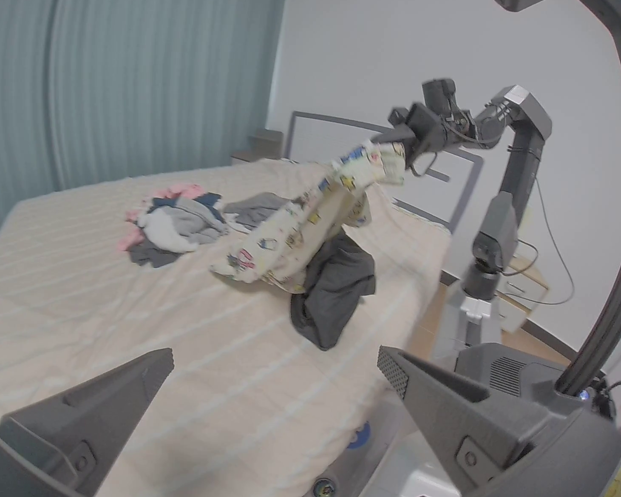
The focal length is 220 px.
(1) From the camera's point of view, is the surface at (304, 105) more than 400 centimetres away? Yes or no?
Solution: No.
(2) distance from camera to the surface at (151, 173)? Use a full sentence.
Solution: The distance from the camera to the surface at (151, 173) is 123.6 centimetres.
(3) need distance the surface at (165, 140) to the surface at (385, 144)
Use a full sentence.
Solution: A string stretched from the surface at (165, 140) to the surface at (385, 144) would measure 155.6 centimetres.
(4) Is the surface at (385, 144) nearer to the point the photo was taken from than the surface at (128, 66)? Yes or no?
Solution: Yes.
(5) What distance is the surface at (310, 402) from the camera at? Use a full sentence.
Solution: The distance from the camera to the surface at (310, 402) is 32.0 centimetres.
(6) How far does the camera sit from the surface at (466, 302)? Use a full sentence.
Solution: Seen from the camera, the surface at (466, 302) lies at a depth of 45.8 centimetres.
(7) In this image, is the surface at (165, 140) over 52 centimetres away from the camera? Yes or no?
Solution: Yes.
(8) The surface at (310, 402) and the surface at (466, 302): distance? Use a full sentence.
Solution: The surface at (466, 302) lies at a distance from the surface at (310, 402) of about 40.4 centimetres.
